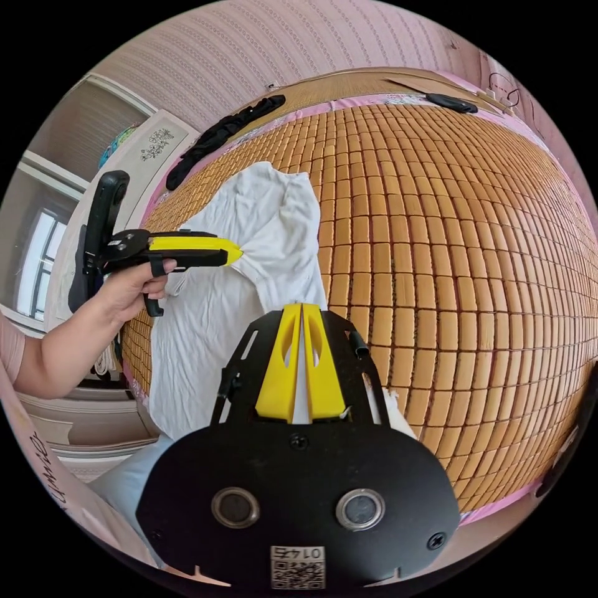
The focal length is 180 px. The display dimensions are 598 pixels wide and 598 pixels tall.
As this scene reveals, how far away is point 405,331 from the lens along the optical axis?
148 millimetres

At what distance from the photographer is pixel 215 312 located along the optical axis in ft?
0.862

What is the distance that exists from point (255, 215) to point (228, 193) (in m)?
0.136

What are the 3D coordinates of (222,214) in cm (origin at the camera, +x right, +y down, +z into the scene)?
(-15.8, -19.0, 32.3)

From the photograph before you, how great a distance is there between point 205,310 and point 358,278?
0.245 metres

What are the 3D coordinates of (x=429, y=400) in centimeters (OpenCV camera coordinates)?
(12.5, 9.0, 12.2)

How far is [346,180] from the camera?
0.701 ft

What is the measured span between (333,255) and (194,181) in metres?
0.668

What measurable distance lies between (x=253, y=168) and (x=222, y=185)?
111 millimetres

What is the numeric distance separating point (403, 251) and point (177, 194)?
2.789 ft

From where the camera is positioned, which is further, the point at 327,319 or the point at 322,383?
the point at 327,319

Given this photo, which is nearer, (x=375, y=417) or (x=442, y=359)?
(x=375, y=417)

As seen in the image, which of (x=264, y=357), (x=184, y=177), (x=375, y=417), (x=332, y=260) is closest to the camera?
(x=375, y=417)

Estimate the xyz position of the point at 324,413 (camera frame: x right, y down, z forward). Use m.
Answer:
(0.010, 0.040, 0.056)

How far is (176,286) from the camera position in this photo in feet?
1.068

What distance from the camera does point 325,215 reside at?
0.217 meters

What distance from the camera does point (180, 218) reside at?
438 millimetres

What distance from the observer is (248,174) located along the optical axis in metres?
0.291

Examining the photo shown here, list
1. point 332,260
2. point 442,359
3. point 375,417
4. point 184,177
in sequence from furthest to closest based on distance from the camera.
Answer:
point 184,177 → point 332,260 → point 442,359 → point 375,417

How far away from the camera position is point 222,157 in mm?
455

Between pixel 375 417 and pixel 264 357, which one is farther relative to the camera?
pixel 264 357

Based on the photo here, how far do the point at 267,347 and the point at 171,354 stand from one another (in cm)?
31.2

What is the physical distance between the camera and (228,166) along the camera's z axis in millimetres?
409
